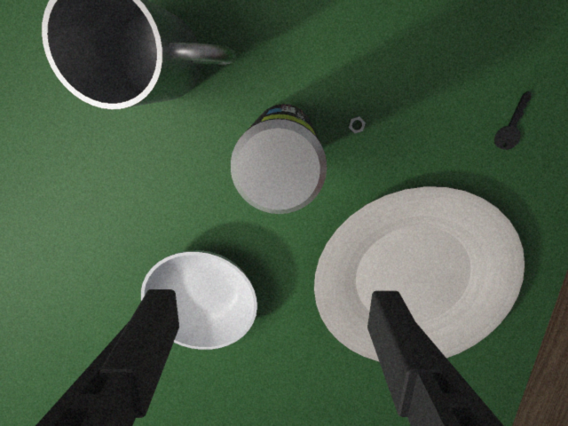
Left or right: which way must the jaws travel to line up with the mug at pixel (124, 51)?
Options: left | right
left
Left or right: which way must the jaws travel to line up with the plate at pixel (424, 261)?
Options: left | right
right
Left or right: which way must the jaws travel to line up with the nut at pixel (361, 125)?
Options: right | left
right
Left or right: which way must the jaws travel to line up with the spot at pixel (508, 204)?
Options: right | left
right
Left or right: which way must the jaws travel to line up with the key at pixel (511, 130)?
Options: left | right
right
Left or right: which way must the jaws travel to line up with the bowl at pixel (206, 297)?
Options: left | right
left
